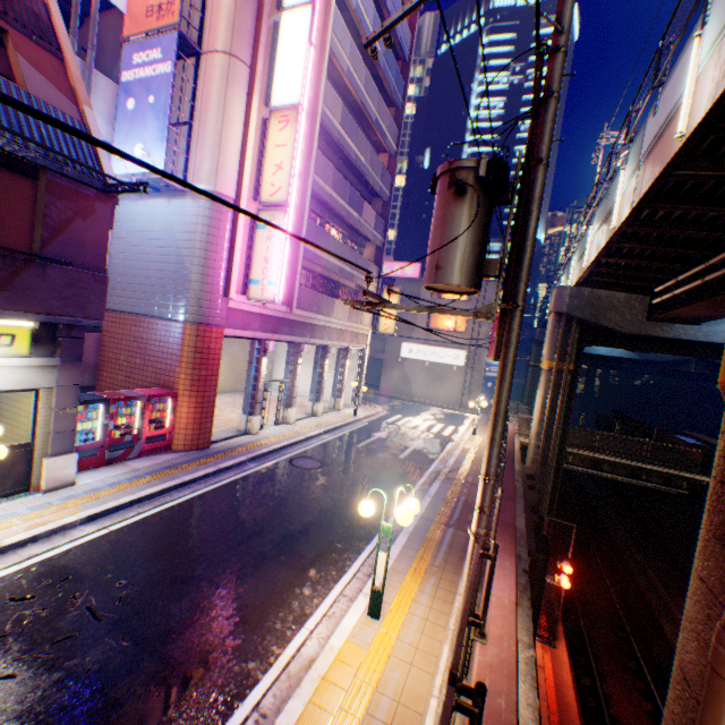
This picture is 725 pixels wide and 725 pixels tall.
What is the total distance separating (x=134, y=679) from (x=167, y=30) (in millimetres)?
18363

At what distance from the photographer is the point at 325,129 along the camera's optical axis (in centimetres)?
1834

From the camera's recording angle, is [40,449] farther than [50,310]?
Yes

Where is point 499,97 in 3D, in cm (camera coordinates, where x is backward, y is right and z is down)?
(-5856, 2205, -4273)

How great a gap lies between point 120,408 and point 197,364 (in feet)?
8.74

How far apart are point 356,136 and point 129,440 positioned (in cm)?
1842

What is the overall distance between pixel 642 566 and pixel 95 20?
35.7 metres

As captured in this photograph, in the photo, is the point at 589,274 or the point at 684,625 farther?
the point at 589,274

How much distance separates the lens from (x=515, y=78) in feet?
189

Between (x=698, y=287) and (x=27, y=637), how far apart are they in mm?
20087

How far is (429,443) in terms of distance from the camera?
19.5 metres

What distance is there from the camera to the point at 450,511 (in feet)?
36.0

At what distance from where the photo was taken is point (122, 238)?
45.2 ft

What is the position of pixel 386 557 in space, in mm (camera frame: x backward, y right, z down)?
(-6215, 418, 3350)

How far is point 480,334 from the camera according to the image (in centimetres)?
3294

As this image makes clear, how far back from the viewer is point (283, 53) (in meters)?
13.0

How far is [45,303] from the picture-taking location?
7492 mm

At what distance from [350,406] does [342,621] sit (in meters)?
19.8

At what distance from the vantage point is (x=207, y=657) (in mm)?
5348

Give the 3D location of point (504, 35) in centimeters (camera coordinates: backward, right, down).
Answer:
(-5822, 2283, -5249)

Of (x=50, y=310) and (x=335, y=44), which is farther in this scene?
(x=335, y=44)

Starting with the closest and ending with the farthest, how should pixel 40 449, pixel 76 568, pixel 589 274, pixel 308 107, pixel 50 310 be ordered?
pixel 76 568
pixel 50 310
pixel 40 449
pixel 308 107
pixel 589 274

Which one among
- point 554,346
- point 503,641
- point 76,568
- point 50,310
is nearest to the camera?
point 503,641
